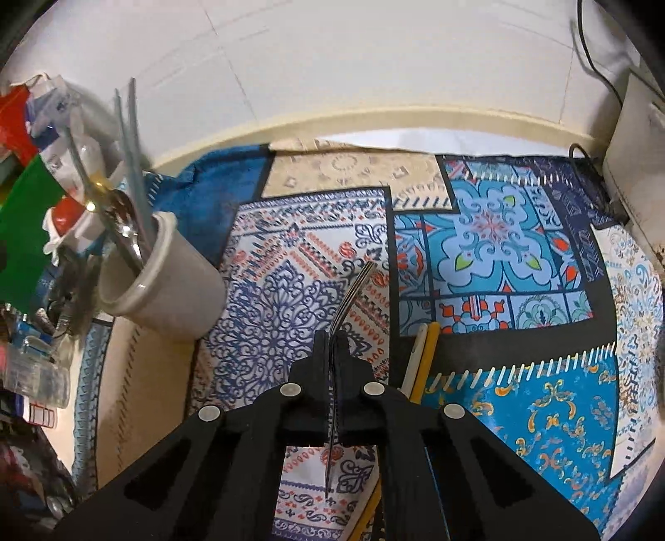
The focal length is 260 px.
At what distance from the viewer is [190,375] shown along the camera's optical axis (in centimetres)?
19.8

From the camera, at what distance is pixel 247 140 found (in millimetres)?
309

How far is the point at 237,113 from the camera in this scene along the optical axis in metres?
0.29

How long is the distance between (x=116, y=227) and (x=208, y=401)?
168 mm

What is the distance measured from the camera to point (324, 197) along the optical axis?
10.30 inches

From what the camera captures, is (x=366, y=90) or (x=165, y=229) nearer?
(x=165, y=229)

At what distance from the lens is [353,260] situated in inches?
8.56

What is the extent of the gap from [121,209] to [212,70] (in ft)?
0.70

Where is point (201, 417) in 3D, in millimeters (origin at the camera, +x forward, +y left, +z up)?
(61, 36, -42)

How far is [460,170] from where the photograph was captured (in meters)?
0.24

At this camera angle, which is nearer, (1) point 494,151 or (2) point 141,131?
(1) point 494,151

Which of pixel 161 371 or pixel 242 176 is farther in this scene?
pixel 242 176

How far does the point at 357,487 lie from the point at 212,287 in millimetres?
198

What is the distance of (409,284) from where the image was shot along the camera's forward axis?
19.5 centimetres

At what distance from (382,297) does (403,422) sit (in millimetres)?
137

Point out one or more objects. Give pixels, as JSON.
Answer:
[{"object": "fork", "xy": [351, 298]}]

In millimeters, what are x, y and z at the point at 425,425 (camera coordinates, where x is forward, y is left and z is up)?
(62, -30, -44)

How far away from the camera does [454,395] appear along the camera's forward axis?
147 mm
